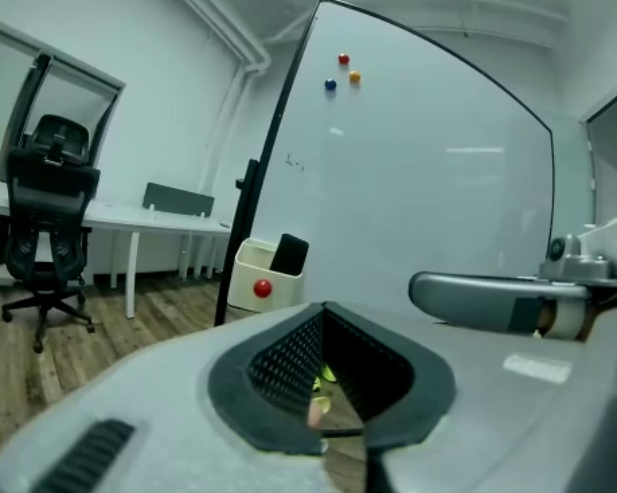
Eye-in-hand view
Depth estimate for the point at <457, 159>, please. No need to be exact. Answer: Somewhere near 45cm.
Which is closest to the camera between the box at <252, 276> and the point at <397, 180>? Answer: Going with the box at <252, 276>.
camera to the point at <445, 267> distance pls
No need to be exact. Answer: The camera is 50cm from the point at <445, 267>.
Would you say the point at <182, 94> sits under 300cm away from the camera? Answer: yep
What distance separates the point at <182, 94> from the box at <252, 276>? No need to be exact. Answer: Just about 225cm.
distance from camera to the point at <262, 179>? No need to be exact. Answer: The point at <262, 179> sits about 41cm away.
